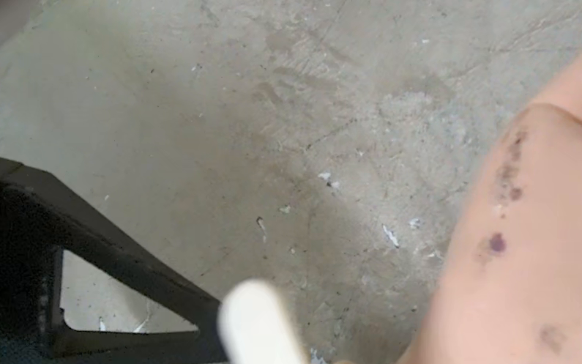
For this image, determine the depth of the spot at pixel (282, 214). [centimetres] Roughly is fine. 20
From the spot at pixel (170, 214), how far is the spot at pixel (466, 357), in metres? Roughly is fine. 0.17
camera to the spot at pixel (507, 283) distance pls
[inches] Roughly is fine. 4
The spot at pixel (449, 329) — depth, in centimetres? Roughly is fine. 10
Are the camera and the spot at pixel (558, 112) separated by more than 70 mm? yes
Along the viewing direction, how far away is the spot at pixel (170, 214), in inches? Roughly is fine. 10
